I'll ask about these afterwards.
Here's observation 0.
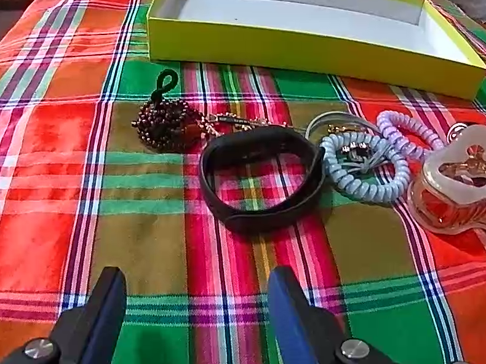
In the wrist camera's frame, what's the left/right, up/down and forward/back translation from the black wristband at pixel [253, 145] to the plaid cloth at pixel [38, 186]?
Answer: 112 millimetres left, 21 millimetres down and 6 millimetres back
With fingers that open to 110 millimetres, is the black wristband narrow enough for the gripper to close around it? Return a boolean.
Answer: True
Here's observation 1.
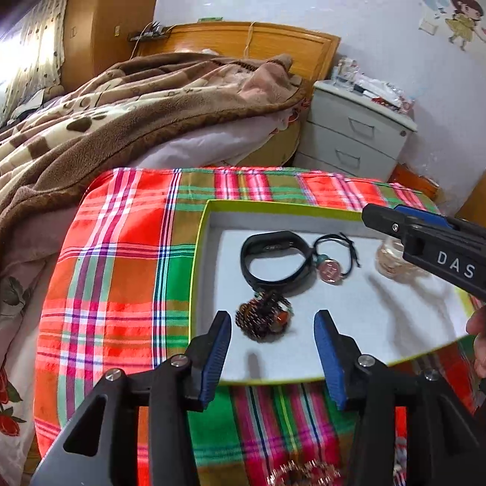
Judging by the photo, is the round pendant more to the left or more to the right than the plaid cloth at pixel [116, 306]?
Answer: Right
